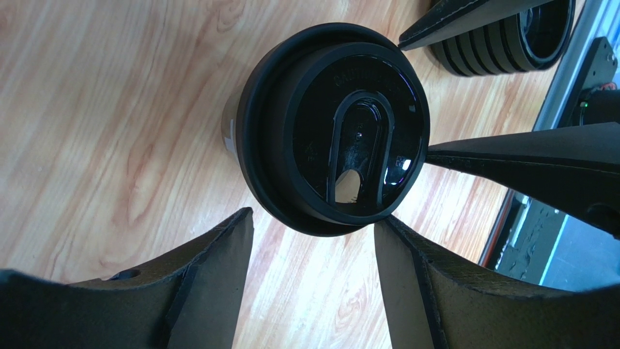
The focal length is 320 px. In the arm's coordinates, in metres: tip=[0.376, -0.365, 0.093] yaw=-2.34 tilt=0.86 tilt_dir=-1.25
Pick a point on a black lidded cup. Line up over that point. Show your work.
Black lidded cup: pixel (335, 131)
Where the gripper would land: (312, 217)
Offset right in the picture ≈ -0.006 m (measured in the arm's xy plane; from this camera angle, the point appears right of the landing spot)
Offset up in the picture ≈ 0.040 m
Picture right, in the arm's axes = (cos(yaw), sin(yaw)) = (cos(-2.34), sin(-2.34)) = (-0.696, -0.718)
Picture up, in the arm's axes = (-sin(yaw), cos(yaw)) = (0.718, -0.696)
Move = offset right × picture right + offset up × picture up = -0.006 × (-0.696, -0.718) + 0.040 × (0.718, -0.696) = (0.033, -0.024) m
Target = tip + move = (0.376, -0.365) + (0.033, -0.024) = (0.409, -0.389) m
Length of the move = √(0.033² + (-0.024)²) = 0.041 m
Lined up to begin with (within 0.02 m)? 0.041 ≥ 0.02, so no
